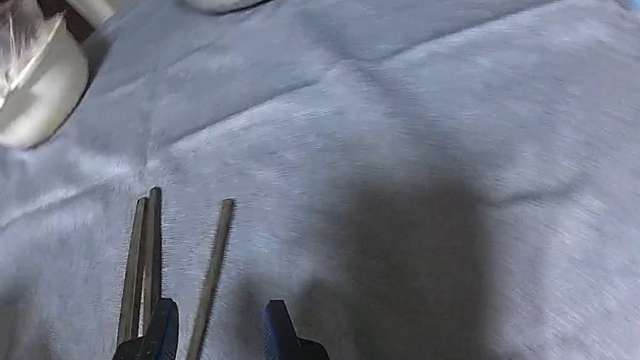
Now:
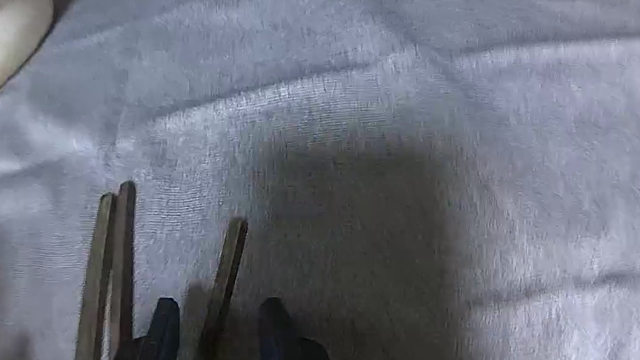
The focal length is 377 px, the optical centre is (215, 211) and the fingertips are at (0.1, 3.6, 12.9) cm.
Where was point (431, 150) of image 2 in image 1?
[364, 136]
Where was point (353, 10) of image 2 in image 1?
[308, 42]
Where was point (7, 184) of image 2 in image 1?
[65, 206]
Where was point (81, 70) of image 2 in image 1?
[116, 114]
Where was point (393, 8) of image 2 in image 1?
[336, 35]
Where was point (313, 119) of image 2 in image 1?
[279, 127]
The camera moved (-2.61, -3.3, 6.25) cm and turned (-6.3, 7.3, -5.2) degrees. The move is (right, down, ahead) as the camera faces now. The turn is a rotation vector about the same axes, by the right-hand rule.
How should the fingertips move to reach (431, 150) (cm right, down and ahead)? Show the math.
Match in image 1: (364, 136)
Lens distortion: too large to triangulate
Estimated depth: about 12.5 cm
Right of the camera: about 8.2 cm
Down from the camera: about -2.3 cm
Offset = (right, down, depth) - fingertips = (8.2, -2.3, 12.5) - (0.1, 3.6, 12.9) = (8.1, -5.9, -0.4) cm
Between the fingers? no
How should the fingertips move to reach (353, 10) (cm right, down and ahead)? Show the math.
Match in image 1: (308, 42)
Lens distortion: too large to triangulate
Estimated depth: about 17.0 cm
Right of the camera: about 7.3 cm
Down from the camera: about -10.7 cm
Offset = (right, down, depth) - fingertips = (7.3, -10.7, 17.0) - (0.1, 3.6, 12.9) = (7.2, -14.3, 4.1) cm
Between the fingers? no
